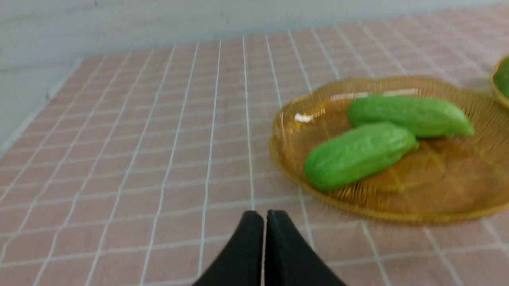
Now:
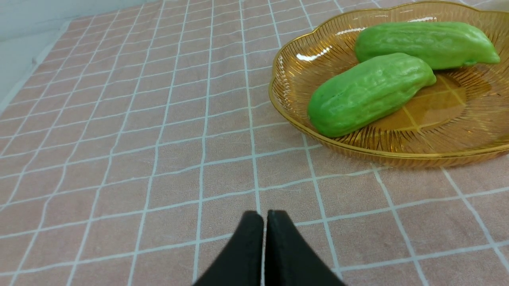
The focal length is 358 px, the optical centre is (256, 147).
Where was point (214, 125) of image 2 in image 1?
[217, 171]
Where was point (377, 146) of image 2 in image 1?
[365, 201]
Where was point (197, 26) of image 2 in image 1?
[203, 75]
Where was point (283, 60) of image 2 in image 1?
[283, 119]
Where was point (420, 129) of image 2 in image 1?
[403, 190]
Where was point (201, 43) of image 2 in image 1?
[207, 91]
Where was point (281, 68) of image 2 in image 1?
[281, 125]
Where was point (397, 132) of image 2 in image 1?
[382, 191]
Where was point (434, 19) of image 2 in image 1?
[419, 92]
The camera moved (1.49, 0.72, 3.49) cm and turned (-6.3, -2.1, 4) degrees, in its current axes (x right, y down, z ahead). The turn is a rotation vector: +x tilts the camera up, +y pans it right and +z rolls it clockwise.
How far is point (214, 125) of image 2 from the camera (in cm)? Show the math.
Match in image 1: (217, 171)
Lens distortion: small
With the camera's turn undone = (217, 171) rotated by (6.3, 2.1, -4) degrees = (231, 134)
Disparity in x = 231 − 214 = 17 px
Pixels from centre = 231 − 256 = -25 px
Depth = (focal length × move right − pixels from centre × move ahead) / disparity = (358 × 1.49 − (-25) × 3.49) / 17 = (533.42 − (-87.25)) / 17 = 620.67 / 17 = 36.5 cm
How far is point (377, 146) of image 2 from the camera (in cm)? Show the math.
Match in image 1: (365, 201)
Lens distortion: small
With the camera's turn undone = (365, 201) rotated by (6.3, 2.1, -4) degrees = (381, 153)
Disparity in y = 153 − 146 = 7 px, too small to triangulate
Estimated depth ≈ 30.3 cm
